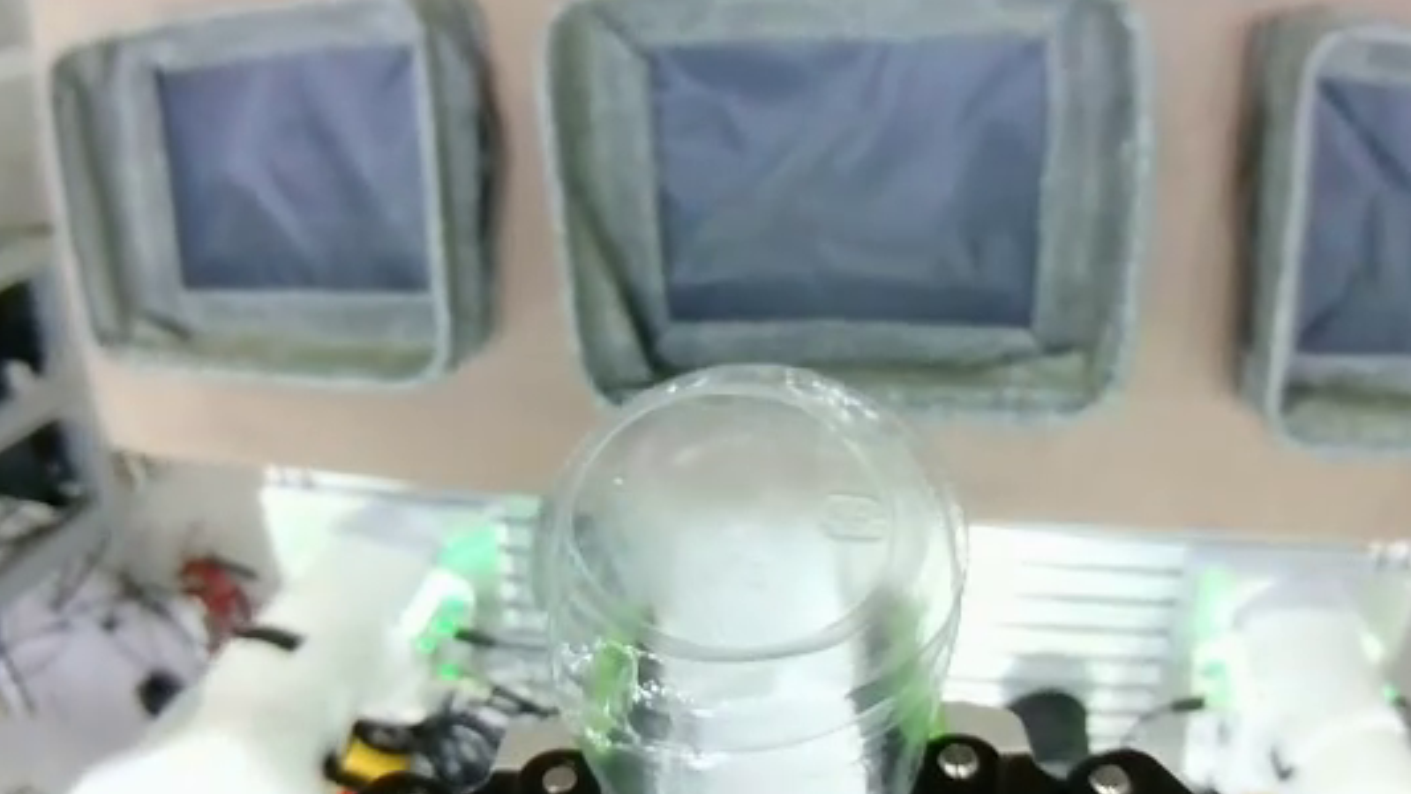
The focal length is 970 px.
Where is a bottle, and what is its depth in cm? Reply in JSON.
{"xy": [750, 522], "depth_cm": 11.0}
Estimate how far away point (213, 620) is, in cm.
201.2
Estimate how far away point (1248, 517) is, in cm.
55.1
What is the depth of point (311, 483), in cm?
84.7
